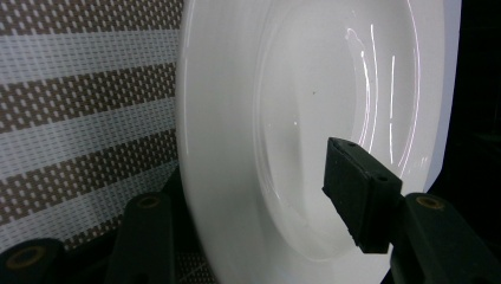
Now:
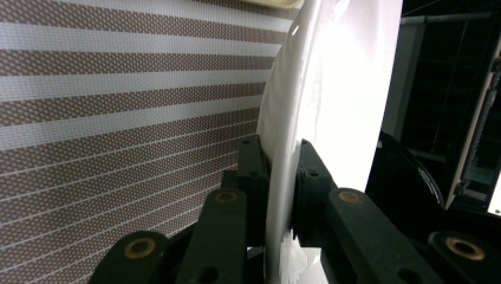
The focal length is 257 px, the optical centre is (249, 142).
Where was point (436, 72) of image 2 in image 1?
[483, 39]
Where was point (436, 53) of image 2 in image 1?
[480, 18]
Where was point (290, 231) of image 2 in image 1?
on the gripper
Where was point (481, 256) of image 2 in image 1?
on the gripper
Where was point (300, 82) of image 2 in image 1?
moved
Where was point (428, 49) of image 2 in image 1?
[469, 14]
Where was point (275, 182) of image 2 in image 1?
moved
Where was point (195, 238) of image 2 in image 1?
on the gripper
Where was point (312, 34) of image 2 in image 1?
moved
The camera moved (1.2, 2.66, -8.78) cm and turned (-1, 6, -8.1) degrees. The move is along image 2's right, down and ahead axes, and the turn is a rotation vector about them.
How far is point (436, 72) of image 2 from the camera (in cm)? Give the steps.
Same point in image 1: (483, 39)
Lens distortion: small
Corrected for the turn = (483, 39) rotated by (1, -6, 8.1) degrees = (450, 72)
Disparity in x = 450 - 436 = 14 px
Pixels from centre = 450 - 249 = 201 px
Depth = (focal length * move right - pixels from centre * move ahead) / disparity = (257 * 1.2 - 201 * (-8.78)) / 14 = (308.4 - (-1764.78)) / 14 = 2073.18 / 14 = 148.1 cm
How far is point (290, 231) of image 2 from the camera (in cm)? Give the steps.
Same point in image 1: it moves with the camera, so can't triangulate
Depth ≈ 8.1 cm
